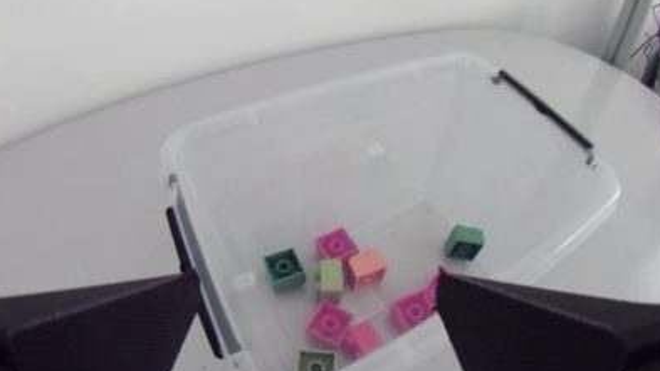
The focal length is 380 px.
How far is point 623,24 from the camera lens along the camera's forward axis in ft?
2.21

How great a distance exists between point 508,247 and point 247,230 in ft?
0.91

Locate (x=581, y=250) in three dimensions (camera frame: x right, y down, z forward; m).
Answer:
(0.310, 0.080, 0.389)

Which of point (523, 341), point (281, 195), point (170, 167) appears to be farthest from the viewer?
point (281, 195)

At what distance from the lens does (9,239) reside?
365 mm

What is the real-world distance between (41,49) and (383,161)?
510 millimetres

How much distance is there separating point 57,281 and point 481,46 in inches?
32.41

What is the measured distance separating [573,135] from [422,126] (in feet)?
0.47

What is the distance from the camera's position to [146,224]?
1.304 ft

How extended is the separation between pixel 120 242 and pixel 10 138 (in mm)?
351

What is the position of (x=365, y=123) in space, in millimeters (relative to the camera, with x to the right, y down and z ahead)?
(30, -52, 315)

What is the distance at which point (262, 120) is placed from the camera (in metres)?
0.27

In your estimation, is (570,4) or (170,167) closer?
(170,167)

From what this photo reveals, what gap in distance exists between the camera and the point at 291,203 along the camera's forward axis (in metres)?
0.34

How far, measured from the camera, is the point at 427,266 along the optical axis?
1.240 feet

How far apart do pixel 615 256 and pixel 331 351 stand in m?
0.38

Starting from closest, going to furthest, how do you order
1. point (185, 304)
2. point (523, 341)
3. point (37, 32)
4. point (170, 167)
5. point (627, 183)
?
point (523, 341)
point (185, 304)
point (170, 167)
point (37, 32)
point (627, 183)

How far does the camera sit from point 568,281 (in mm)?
363

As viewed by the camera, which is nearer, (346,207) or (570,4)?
(346,207)

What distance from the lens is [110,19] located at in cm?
44.7

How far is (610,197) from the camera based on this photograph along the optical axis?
21.9cm

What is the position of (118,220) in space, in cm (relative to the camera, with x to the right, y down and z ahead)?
(-24.9, 4.2, 39.8)

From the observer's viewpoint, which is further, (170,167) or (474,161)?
(474,161)
